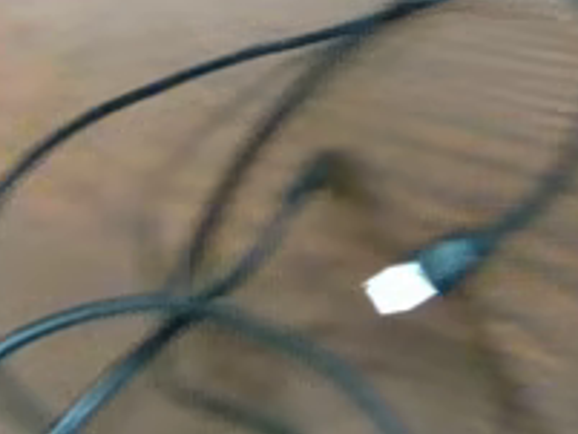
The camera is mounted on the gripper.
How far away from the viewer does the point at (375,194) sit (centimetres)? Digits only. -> 31.8
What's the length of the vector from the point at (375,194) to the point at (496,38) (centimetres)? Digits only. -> 7.5
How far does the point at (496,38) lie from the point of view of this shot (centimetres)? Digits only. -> 33.5
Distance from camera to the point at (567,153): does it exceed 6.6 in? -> yes
